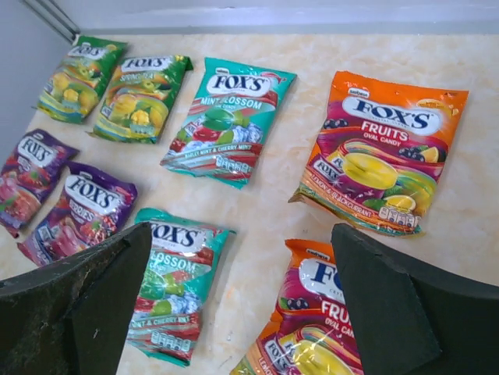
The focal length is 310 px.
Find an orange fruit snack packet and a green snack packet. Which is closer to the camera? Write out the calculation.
Orange fruit snack packet: pixel (380, 151), depth ~ 29.8 cm
Green snack packet: pixel (144, 86), depth ~ 43.8 cm
Compare the depths: 29.8 < 43.8
Closer: orange fruit snack packet
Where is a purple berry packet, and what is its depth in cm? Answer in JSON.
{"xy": [92, 208], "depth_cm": 39.8}
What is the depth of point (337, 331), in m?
0.248
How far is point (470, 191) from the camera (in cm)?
28.6
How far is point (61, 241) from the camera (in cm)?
41.5
